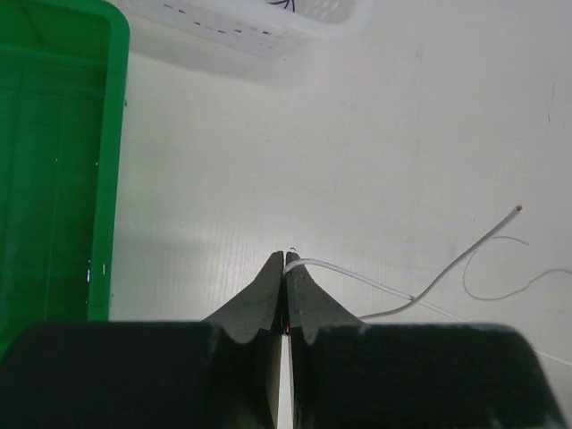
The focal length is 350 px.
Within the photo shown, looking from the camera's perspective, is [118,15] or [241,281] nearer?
[118,15]

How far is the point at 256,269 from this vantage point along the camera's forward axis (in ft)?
1.017

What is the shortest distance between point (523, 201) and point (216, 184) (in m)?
0.382

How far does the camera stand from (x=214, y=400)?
0.033 metres

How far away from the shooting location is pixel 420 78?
39.2cm

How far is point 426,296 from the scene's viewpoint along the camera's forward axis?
1.189 ft

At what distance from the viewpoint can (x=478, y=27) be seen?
0.433 metres

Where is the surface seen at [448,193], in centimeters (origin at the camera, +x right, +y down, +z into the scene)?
(19.4, -3.3, 38.6)

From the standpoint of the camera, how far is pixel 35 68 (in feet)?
0.882

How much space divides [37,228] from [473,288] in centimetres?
42.3

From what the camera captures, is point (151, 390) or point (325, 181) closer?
point (151, 390)

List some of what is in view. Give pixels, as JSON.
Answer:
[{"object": "white cable", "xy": [357, 276]}]

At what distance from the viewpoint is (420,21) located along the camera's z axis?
1.318 feet

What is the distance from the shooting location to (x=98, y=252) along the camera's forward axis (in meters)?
0.218

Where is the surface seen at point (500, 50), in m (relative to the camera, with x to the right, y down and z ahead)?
(0.296, -0.227, 0.443)

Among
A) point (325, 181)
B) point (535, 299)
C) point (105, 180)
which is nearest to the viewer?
point (105, 180)

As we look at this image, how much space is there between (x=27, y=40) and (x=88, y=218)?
13.6 centimetres

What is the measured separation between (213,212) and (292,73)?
15.9cm
